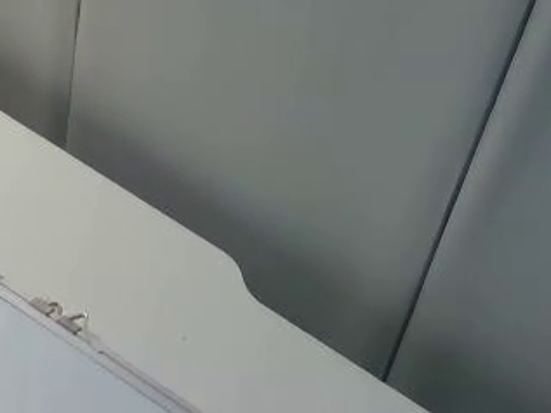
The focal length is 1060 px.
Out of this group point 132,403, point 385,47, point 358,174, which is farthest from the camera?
point 358,174

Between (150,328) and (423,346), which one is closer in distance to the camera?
(150,328)

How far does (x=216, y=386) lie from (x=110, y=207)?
0.735 ft

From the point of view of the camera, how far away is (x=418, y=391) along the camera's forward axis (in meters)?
0.87

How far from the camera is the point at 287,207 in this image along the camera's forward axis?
88.3 centimetres

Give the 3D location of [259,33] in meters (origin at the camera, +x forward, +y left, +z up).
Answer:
(0.836, 0.012, 0.134)

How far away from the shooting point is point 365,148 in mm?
812

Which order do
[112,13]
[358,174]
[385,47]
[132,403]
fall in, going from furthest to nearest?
[112,13] > [358,174] > [385,47] > [132,403]

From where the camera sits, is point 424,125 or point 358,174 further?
point 358,174

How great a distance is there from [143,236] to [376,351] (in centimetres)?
21.6

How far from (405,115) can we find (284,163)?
129mm

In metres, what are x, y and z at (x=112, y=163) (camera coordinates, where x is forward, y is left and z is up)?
(1.001, 0.154, 0.040)

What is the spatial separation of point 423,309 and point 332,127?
160 millimetres

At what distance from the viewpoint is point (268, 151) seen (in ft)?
2.87

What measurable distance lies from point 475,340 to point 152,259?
26.4 cm

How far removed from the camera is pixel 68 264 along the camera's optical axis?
2.707ft

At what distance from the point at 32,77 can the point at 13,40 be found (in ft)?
0.13

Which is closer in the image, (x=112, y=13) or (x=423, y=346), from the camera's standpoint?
(x=423, y=346)

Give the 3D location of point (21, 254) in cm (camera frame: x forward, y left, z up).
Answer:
(82.1, 19.8, -3.7)

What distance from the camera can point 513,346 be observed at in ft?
2.61

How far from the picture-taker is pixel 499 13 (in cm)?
70.8

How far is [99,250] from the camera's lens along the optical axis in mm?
850

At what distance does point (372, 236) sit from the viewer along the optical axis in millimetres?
839
